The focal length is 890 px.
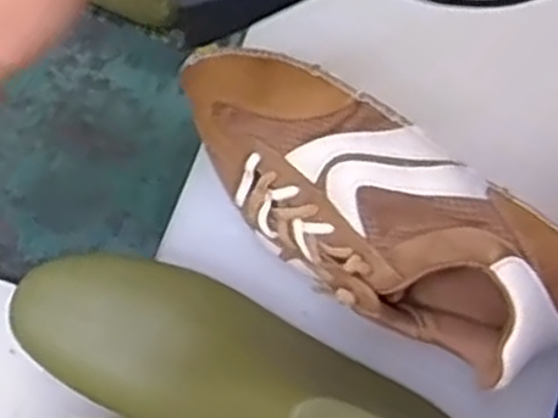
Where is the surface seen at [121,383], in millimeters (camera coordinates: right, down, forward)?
(-82, 91, 470)

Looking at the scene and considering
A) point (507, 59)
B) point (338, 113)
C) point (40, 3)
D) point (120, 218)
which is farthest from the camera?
point (120, 218)

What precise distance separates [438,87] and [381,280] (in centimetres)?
13.9

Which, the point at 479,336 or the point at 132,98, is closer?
the point at 479,336

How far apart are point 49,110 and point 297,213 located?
21.8cm

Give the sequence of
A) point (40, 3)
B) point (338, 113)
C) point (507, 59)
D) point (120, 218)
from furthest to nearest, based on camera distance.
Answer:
point (120, 218)
point (507, 59)
point (338, 113)
point (40, 3)

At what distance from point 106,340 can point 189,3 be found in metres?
0.187

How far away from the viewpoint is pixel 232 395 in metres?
0.448

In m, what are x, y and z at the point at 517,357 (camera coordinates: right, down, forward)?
(0.116, 0.072, 0.430)

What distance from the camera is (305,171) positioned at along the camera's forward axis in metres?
0.457

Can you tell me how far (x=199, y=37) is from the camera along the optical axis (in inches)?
15.83

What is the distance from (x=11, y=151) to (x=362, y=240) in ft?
0.865

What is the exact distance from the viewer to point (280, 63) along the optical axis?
469mm

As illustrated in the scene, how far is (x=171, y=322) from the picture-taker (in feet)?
1.554

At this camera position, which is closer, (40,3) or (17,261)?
(40,3)

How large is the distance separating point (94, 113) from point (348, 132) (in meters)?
0.210

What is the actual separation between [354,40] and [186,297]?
0.180m

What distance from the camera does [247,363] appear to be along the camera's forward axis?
454mm

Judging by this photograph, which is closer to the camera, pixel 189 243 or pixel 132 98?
pixel 189 243

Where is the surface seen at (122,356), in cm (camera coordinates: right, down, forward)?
(-8.2, 7.7, 47.1)

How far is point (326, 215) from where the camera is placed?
460 mm

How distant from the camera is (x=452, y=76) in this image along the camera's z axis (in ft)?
1.713

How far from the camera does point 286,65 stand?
0.467m
